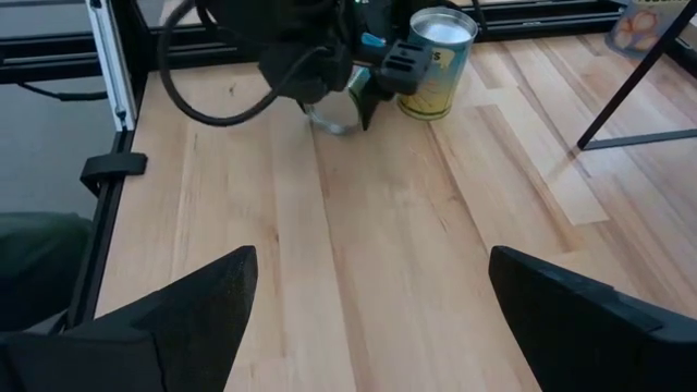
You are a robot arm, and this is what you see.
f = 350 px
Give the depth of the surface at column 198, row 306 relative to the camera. 72 millimeters
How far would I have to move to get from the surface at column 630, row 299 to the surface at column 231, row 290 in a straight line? 87 millimeters
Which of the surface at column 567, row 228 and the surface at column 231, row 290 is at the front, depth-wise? The surface at column 231, row 290
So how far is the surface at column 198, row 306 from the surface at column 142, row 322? 11 millimeters
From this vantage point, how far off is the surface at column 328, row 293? 294 millimeters
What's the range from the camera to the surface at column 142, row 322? 62 millimeters
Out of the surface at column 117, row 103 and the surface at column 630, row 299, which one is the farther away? The surface at column 117, row 103
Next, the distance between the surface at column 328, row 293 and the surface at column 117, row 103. 318 millimeters
